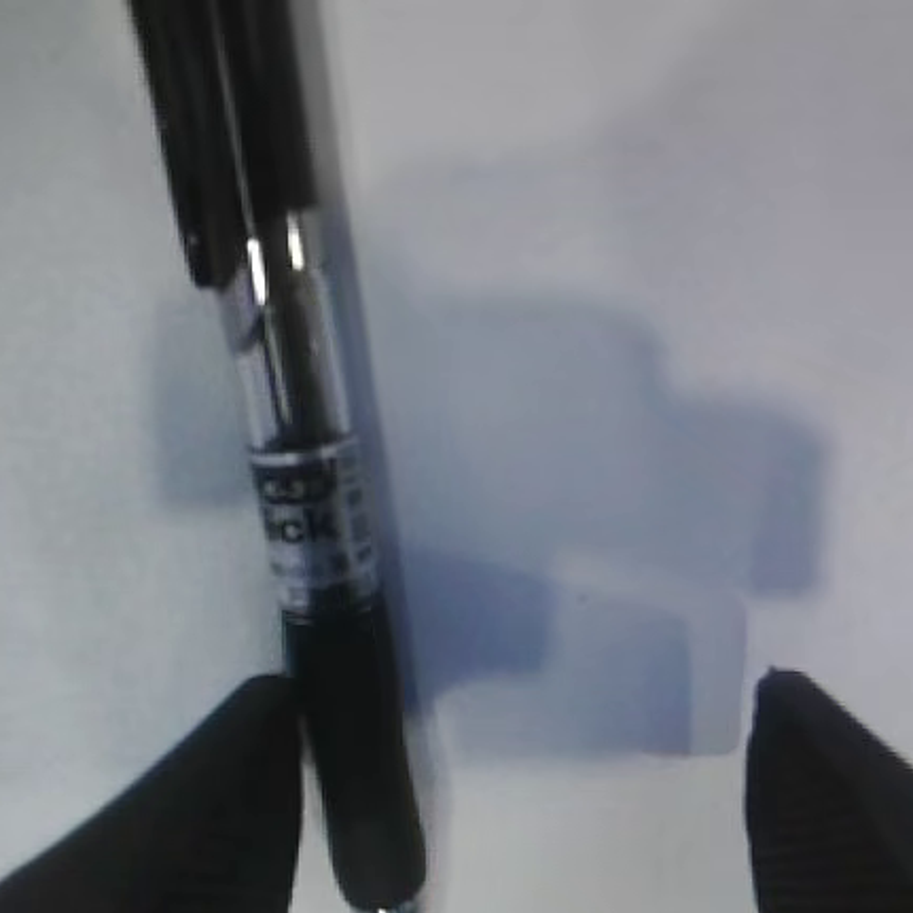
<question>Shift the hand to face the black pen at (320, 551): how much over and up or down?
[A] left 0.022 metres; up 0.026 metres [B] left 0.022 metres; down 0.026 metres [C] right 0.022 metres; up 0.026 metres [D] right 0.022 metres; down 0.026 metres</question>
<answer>[A]</answer>
